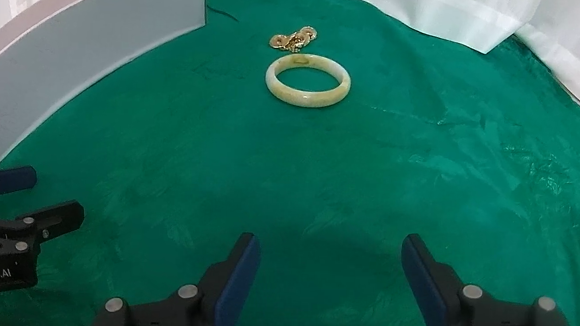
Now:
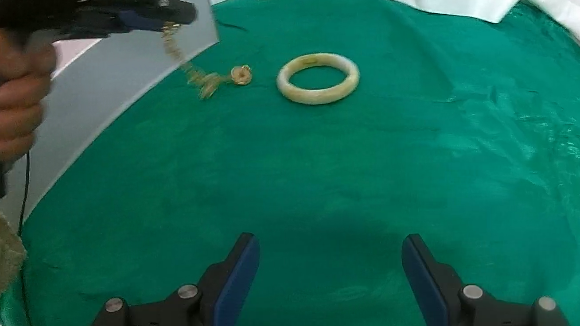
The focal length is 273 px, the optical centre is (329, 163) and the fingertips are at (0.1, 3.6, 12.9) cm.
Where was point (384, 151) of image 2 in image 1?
[376, 166]
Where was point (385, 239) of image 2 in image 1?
[377, 258]
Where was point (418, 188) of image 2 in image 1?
[409, 207]
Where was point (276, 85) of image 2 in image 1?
[264, 80]
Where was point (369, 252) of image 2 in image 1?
[360, 271]
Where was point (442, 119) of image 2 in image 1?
[433, 141]
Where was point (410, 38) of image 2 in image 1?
[403, 54]
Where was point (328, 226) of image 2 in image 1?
[317, 239]
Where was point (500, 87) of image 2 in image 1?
[488, 116]
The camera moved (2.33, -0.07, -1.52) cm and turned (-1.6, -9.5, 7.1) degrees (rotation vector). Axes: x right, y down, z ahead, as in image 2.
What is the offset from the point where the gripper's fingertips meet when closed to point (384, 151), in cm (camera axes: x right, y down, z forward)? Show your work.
Match in image 1: (376, 166)
Lens distortion: small
With the camera's turn undone = (376, 166) rotated by (1.6, 9.5, -7.1) degrees = (424, 149)
Parallax in x = 424 - 384 = 40 px
Pixels from centre = 424 - 329 = 95 px
Depth = (focal length · move right - pixels from centre · move ahead) / parallax = (273 · 2.33 - 95 · (-1.52)) / 40 = (636.09 - (-144.4)) / 40 = 780.49 / 40 = 19.5 cm
Right of the camera = (x - centre x) · depth / focal length = (384 - 329) · 19.5 / 273 = 3.9 cm
Down from the camera = (y - centre y) · depth / focal length = (151 - 163) · 19.5 / 273 = -0.9 cm
From the fingertips = (right, down, depth) - fingertips = (3.9, -0.9, 19.5) - (0.1, 3.6, 12.9) = (3.8, -4.5, 6.6) cm
Between the fingers? no
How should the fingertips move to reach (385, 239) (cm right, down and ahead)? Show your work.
Match in image 1: (377, 258)
Lens distortion: small
With the camera's turn undone = (377, 258) rotated by (1.6, 9.5, -7.1) degrees = (436, 244)
Parallax in x = 436 - 385 = 51 px
Pixels from centre = 436 - 329 = 107 px
Depth = (focal length · move right - pixels from centre · move ahead) / parallax = (273 · 2.33 - 107 · (-1.52)) / 51 = (636.09 - (-162.64)) / 51 = 798.73 / 51 = 15.7 cm
Right of the camera ≈ 3.3 cm
Down from the camera ≈ 4.6 cm
From the fingertips = (right, down, depth) - fingertips = (3.3, 4.6, 15.7) - (0.1, 3.6, 12.9) = (3.2, 1.0, 2.8) cm
Between the fingers? no
